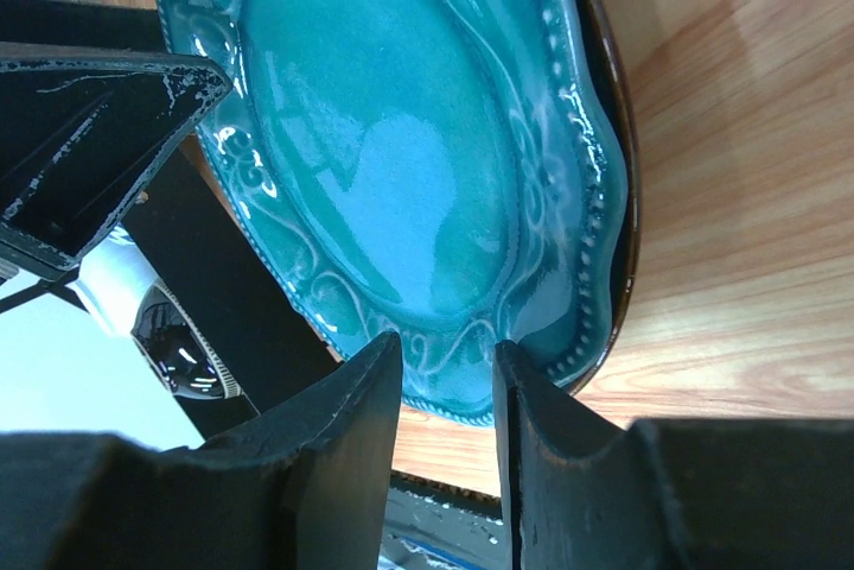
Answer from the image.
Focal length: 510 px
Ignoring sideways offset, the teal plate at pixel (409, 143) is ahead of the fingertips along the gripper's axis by 57 millimeters.
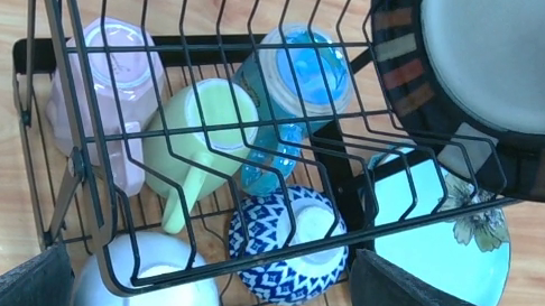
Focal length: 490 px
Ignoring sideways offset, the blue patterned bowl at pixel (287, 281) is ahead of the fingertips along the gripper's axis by 124 millimeters.
